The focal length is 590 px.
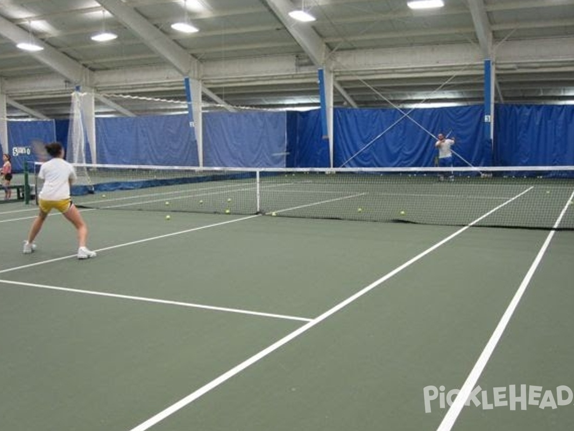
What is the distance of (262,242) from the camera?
815cm

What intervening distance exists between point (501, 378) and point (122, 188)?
1632 cm

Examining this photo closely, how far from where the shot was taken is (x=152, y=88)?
30.5 m

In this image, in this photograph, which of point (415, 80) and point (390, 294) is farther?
point (415, 80)

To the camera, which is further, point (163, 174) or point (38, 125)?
point (38, 125)

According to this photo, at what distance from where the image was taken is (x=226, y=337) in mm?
4145

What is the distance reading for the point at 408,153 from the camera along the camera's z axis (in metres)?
25.2

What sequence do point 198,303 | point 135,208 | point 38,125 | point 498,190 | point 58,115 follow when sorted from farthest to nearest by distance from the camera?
1. point 58,115
2. point 38,125
3. point 498,190
4. point 135,208
5. point 198,303

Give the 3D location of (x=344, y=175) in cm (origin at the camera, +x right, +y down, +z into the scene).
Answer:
(257, -181, 2647)

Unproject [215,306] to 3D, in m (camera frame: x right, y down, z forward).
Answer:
(-0.60, 0.76, 4.95)

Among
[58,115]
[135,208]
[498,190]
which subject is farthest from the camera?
[58,115]

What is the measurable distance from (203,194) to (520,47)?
1408cm

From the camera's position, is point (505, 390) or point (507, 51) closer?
point (505, 390)

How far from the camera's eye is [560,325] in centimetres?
433

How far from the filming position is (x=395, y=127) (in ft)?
83.1

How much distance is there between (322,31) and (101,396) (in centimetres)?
2252

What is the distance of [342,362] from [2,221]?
9.18 metres

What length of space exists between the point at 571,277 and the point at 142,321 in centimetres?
424

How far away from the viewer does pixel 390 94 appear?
29415 millimetres

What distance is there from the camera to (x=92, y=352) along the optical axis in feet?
12.7

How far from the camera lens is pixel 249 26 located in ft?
77.4

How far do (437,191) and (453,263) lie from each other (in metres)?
10.2

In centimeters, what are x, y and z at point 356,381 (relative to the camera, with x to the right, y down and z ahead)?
(40, 95, 334)
